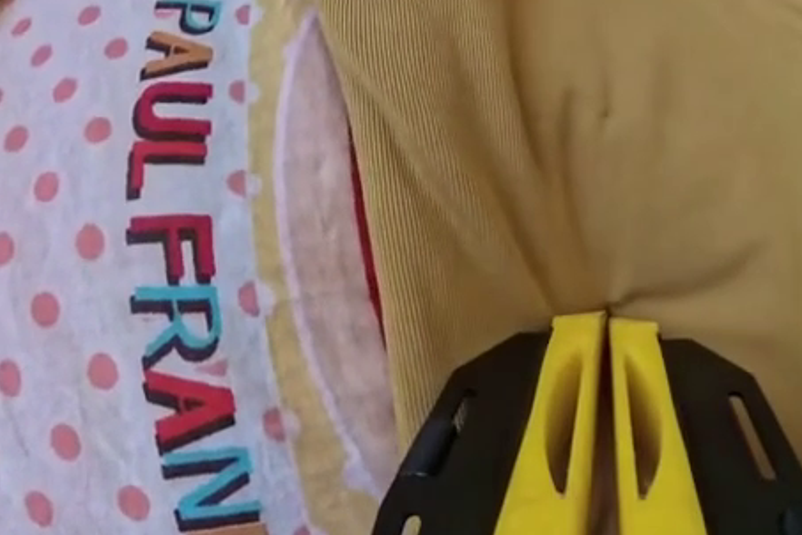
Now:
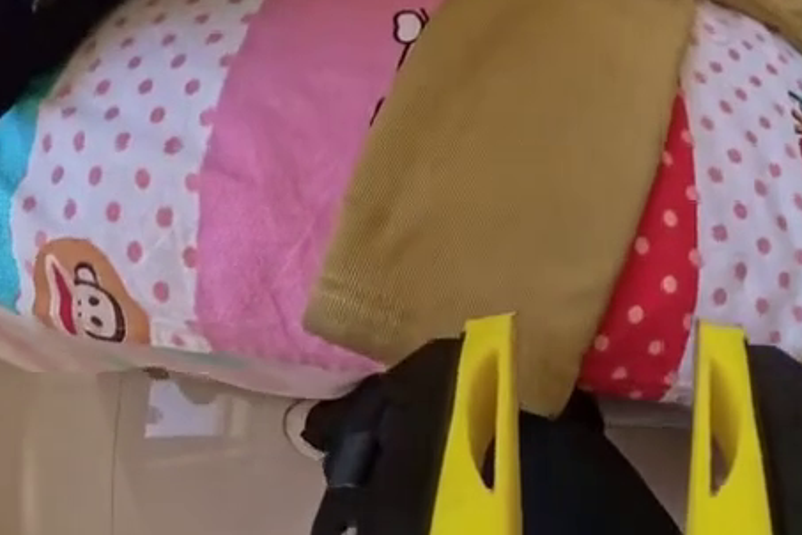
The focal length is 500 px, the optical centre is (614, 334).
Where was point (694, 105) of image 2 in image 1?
out of view
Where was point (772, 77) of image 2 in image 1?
out of view
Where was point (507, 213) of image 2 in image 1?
out of view
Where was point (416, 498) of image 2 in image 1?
on the gripper
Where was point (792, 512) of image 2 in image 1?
on the gripper
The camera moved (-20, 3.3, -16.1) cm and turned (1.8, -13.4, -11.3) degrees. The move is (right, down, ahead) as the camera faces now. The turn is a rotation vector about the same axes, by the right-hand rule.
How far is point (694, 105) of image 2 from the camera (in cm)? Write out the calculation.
Same point in image 1: out of view, so can't triangulate
Estimated depth ≈ 25.0 cm
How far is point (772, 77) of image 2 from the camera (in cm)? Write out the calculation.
Same point in image 1: out of view, so can't triangulate
Estimated depth ≈ 28.1 cm
